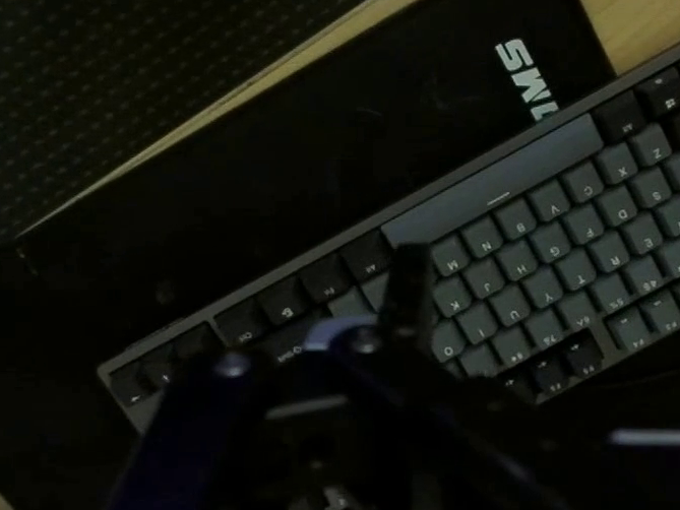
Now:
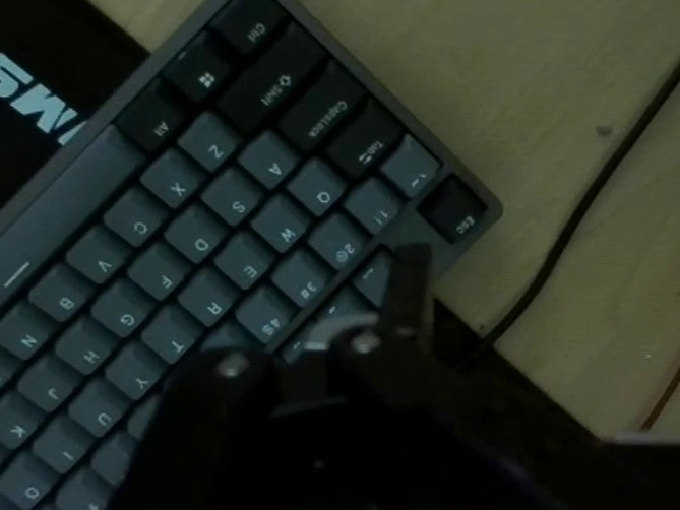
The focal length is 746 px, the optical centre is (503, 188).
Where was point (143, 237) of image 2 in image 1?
[586, 197]
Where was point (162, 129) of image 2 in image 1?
[627, 128]
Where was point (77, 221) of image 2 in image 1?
[549, 174]
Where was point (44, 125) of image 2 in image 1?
[526, 96]
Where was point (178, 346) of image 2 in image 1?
[581, 279]
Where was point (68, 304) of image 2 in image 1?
[521, 228]
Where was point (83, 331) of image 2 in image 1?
[522, 250]
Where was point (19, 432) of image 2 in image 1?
[455, 306]
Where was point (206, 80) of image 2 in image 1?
[669, 103]
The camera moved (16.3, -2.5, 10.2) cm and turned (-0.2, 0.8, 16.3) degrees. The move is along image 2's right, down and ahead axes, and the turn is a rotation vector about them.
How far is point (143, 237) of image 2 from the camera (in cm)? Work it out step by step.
In image 1: (586, 197)
Lens distortion: small
Without the rotation = (586, 197) rotated by (0.2, -0.8, -16.3) degrees = (574, 172)
Parallax in x = 574 − 143 = 431 px
Pixels from centre = 574 − 503 = 71 px
Depth = (focal length × move right − pixels from centre × move ahead) ÷ parallax = (746 × 16.3 − 71 × 10.2) ÷ 431 = (12159.8 − 724.2) ÷ 431 = 11435.6 ÷ 431 = 26.5 cm
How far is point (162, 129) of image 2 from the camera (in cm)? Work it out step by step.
In image 1: (627, 128)
Lens distortion: small
Without the rotation = (627, 128) rotated by (0.2, -0.8, -16.3) degrees = (594, 95)
Parallax in x = 594 − 162 = 432 px
Pixels from centre = 594 − 503 = 91 px
Depth = (focal length × move right − pixels from centre × move ahead) ÷ parallax = (746 × 16.3 − 91 × 10.2) ÷ 432 = (12159.8 − 928.2) ÷ 432 = 11231.6 ÷ 432 = 26.0 cm
